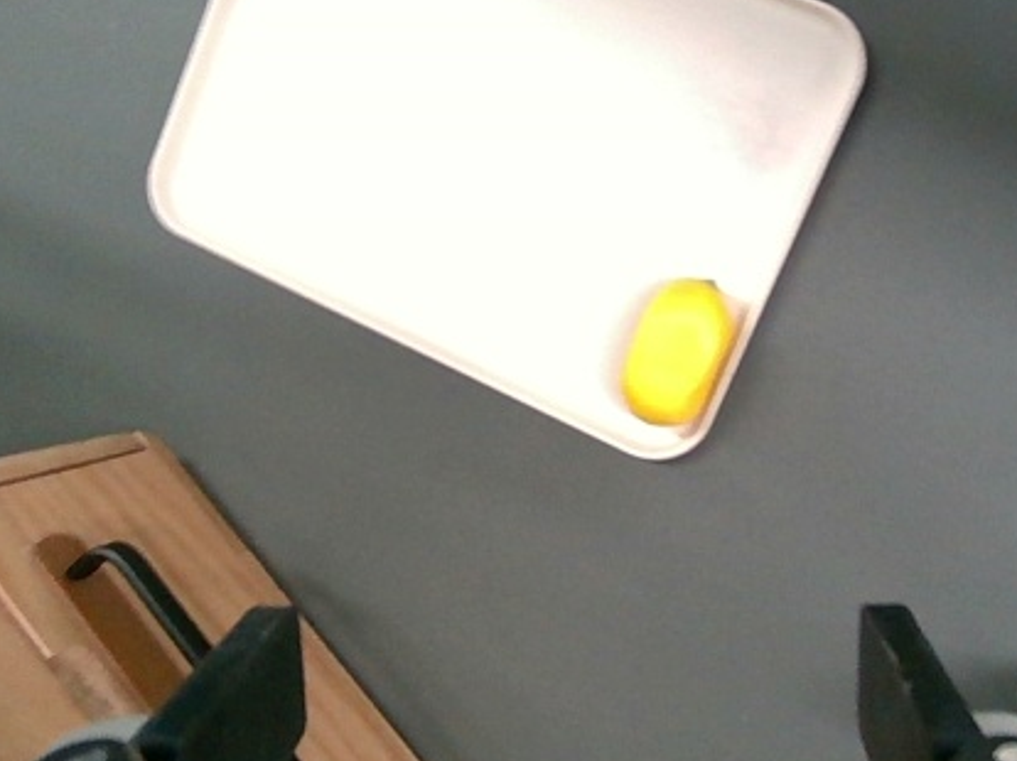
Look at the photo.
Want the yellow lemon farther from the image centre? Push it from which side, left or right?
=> Left.
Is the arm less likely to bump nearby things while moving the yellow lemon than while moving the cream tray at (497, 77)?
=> Yes.
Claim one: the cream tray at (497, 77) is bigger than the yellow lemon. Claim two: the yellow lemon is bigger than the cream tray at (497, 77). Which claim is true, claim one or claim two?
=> Claim one.
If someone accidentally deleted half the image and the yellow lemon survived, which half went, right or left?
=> Left.
